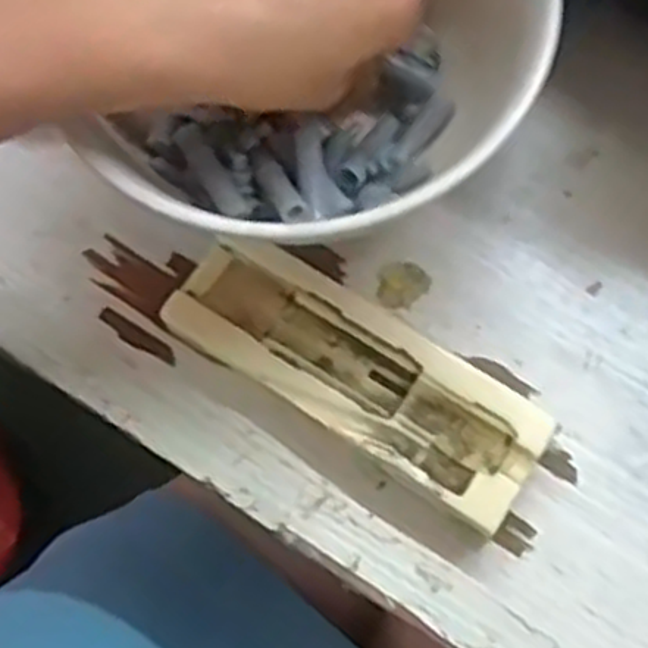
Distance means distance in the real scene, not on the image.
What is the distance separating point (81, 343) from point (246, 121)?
10.5cm

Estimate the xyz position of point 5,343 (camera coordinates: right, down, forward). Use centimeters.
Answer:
(-11.9, 0.7, 38.8)

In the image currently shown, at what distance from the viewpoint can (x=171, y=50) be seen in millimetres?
284

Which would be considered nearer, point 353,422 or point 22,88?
point 22,88

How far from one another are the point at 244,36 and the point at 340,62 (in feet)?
0.11

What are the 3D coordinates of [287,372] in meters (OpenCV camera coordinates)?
(-0.013, 0.017, 0.355)

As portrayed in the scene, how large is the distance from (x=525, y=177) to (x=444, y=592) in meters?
0.16

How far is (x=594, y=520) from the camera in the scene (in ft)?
1.15

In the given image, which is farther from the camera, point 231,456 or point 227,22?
point 231,456

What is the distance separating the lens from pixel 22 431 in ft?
3.50

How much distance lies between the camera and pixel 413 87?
0.38 meters

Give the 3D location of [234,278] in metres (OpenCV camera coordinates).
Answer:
(-0.032, -0.017, 0.371)

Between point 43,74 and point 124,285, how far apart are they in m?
0.13

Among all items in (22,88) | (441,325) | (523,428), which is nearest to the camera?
(22,88)

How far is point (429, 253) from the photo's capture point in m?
0.39

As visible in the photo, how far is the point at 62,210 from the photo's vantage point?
39.8cm

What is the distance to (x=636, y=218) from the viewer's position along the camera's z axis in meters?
0.38

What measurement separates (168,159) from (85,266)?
6.4 cm

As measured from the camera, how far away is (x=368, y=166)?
1.171 ft

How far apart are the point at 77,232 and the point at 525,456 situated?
190mm

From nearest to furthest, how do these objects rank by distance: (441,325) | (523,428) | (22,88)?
(22,88), (523,428), (441,325)

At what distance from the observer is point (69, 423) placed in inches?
42.20
